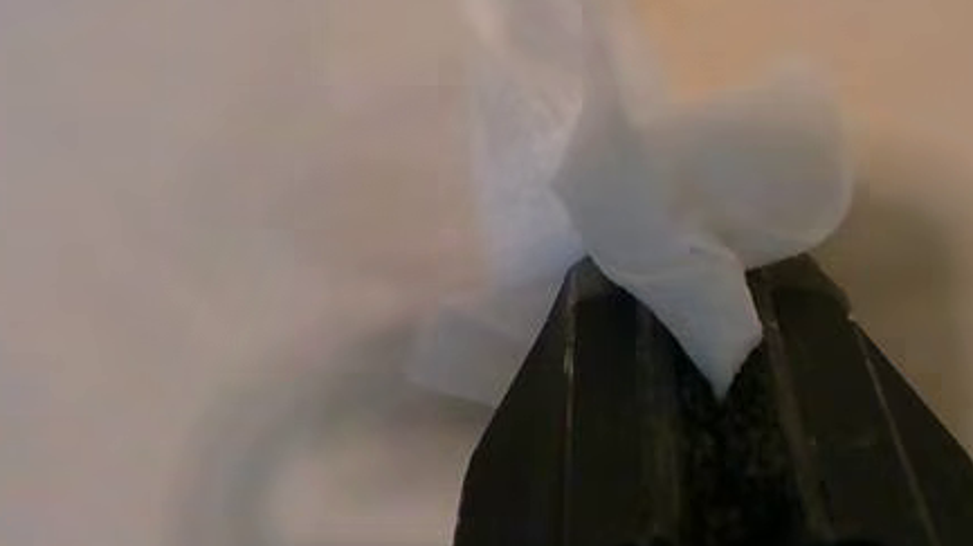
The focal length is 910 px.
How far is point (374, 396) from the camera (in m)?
0.105
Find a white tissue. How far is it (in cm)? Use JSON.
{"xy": [688, 198], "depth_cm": 7.7}
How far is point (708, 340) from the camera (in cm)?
7.0
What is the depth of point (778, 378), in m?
0.066
